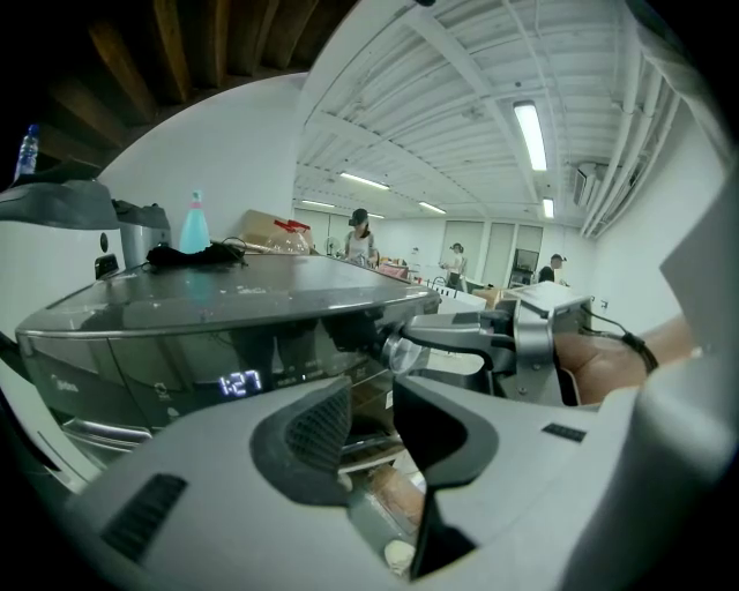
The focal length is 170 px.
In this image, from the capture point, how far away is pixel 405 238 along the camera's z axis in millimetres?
5864

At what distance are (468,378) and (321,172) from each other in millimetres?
4805

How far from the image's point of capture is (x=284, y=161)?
1.222 m

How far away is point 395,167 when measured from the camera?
316.7 cm

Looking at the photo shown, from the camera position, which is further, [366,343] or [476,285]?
[476,285]

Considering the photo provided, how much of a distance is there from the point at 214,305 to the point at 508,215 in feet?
21.145

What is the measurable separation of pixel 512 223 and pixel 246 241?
655.5 cm

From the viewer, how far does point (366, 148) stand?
99.60 inches

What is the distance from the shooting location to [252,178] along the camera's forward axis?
42.69 inches

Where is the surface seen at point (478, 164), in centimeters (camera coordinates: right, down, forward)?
(183.5, -224.8, 237.6)

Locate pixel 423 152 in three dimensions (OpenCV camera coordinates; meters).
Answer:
(0.848, -2.398, 2.464)

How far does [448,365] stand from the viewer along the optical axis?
6.305 ft

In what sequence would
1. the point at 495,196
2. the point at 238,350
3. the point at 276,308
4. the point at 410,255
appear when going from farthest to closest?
1. the point at 410,255
2. the point at 495,196
3. the point at 276,308
4. the point at 238,350

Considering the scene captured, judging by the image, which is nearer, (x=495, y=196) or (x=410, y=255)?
(x=495, y=196)

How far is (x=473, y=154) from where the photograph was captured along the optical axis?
2123 millimetres

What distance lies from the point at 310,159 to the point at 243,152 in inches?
106.43

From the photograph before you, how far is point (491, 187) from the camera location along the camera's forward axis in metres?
3.059
